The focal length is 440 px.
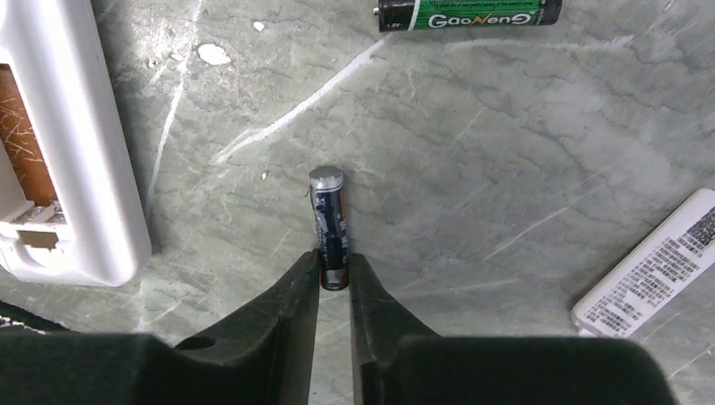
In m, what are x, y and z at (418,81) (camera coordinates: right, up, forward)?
(0.017, 0.033, 0.120)

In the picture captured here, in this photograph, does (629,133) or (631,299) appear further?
(631,299)

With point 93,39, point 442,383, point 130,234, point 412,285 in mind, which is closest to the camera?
point 442,383

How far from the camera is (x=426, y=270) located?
152 mm

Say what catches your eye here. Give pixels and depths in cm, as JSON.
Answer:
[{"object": "dark battery", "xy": [329, 220], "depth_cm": 13.4}, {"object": "green battery", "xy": [468, 5], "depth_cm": 10.2}, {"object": "printed label", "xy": [666, 264], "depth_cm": 14.2}]

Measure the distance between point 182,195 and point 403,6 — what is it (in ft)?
0.295

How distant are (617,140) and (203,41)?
119 mm

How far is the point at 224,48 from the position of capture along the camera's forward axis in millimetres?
118

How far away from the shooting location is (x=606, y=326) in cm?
15.2

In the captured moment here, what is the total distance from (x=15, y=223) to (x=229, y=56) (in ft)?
0.265

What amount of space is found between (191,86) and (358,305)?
0.079m

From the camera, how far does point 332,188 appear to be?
13.0 centimetres

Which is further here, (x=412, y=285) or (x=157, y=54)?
(x=412, y=285)

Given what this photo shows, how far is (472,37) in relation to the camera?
0.375ft

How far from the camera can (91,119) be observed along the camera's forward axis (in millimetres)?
114

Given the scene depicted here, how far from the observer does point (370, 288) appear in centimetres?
10.6

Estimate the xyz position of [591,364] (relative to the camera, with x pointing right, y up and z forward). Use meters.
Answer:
(0.017, -0.012, 0.032)

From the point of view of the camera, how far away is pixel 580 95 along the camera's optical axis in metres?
0.120
